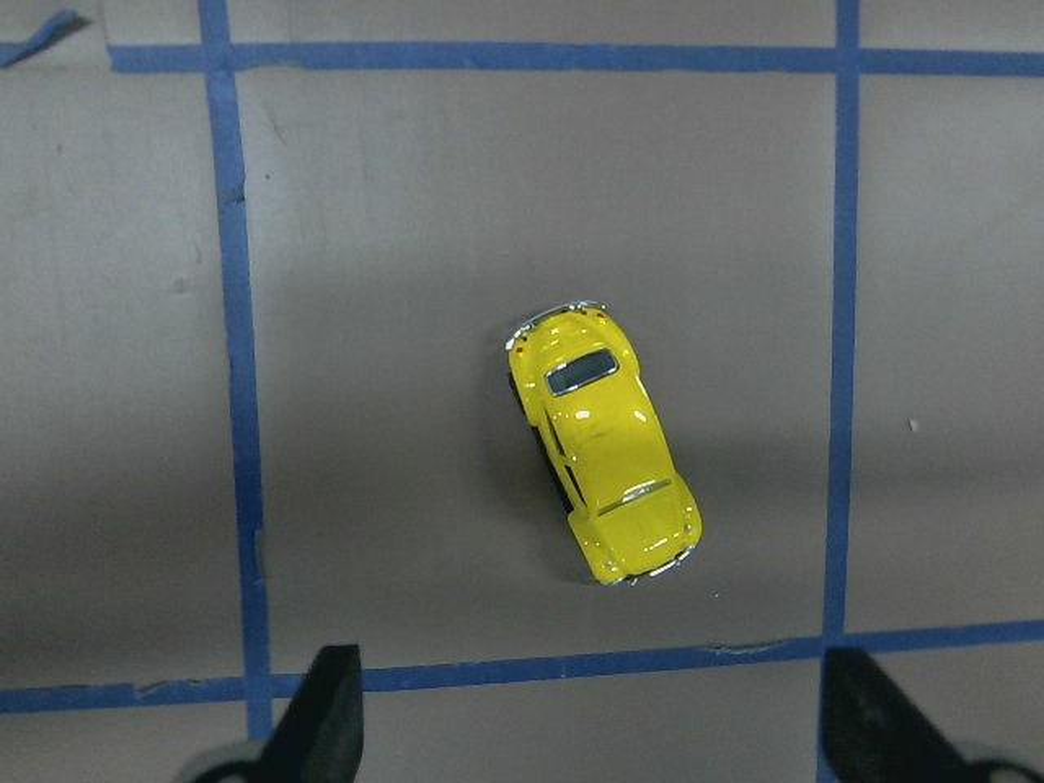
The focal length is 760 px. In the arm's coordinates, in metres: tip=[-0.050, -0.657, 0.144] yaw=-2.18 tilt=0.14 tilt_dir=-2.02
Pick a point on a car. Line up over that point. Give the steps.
Car: at (575, 376)
Spot straight below the gripper: (508, 506)
Gap right in the image ≈ 0.021 m
Gap up in the image ≈ 0.054 m
Image right, in the arm's axes = (cos(yaw), sin(yaw)) = (cos(-2.18), sin(-2.18)) = (-0.572, -0.820)
Image up, in the arm's axes = (-sin(yaw), cos(yaw)) = (0.820, -0.572)
Move = gap right × image right + gap up × image up = 0.021 × (-0.572, -0.820) + 0.054 × (0.820, -0.572) = (0.032, -0.048) m
Target = tip + move = (-0.050, -0.657) + (0.032, -0.048) = (-0.018, -0.705) m
Distance to move = √(0.032² + (-0.048)²) = 0.058 m
Lined up before moving (within 0.02 m)? 0.058 ≥ 0.02, so no
